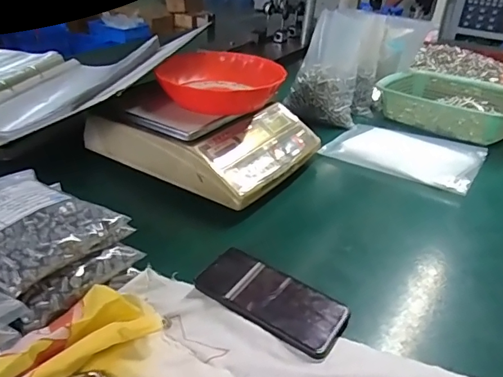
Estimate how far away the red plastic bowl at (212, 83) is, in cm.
76.9
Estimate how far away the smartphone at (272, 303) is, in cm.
49.1
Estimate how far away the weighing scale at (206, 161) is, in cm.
78.0
